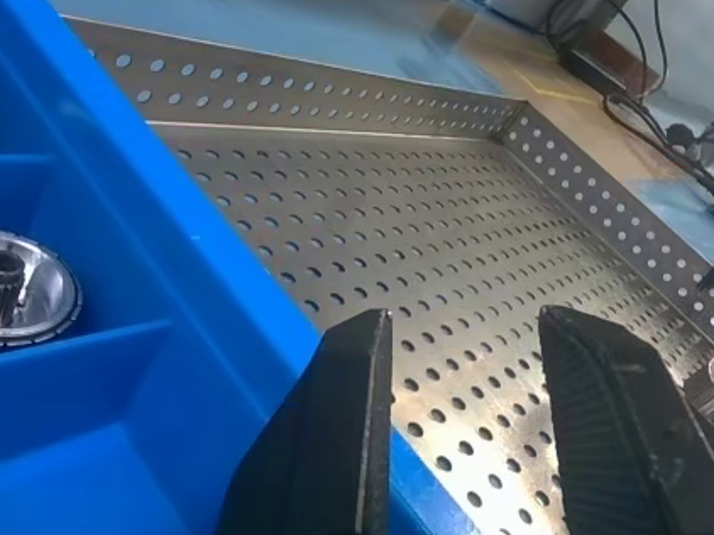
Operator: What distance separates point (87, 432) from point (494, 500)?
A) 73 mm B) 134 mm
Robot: B) 134 mm
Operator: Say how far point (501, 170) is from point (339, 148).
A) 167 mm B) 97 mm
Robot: A) 167 mm
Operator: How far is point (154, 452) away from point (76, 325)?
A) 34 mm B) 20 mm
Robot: A) 34 mm
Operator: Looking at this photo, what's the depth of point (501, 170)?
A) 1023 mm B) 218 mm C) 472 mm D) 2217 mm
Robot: C) 472 mm
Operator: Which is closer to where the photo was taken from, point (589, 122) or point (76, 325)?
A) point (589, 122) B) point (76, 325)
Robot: B) point (76, 325)
